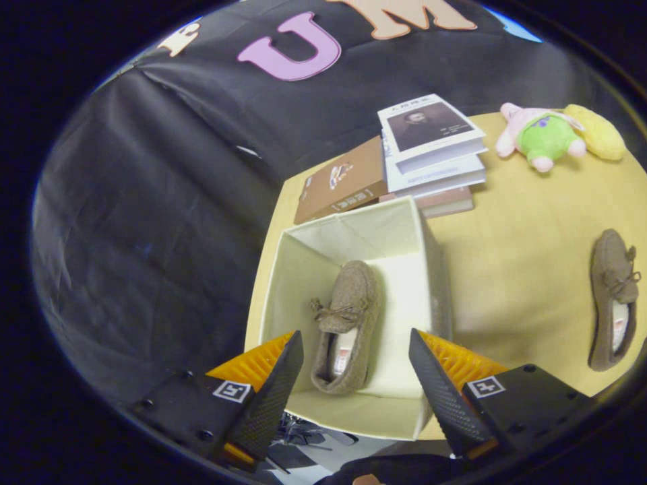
The camera sees the bare table near column 529, row 249 at a depth of 22.6 cm.
The straight-line distance between the bare table near column 529, row 249 and pixel column 281, row 129 is 89.7 cm.
The camera is separated from pixel column 329, row 267 by 37.0 cm.
From where the picture was taken, pixel column 337, row 216 is about 25.9 cm away.
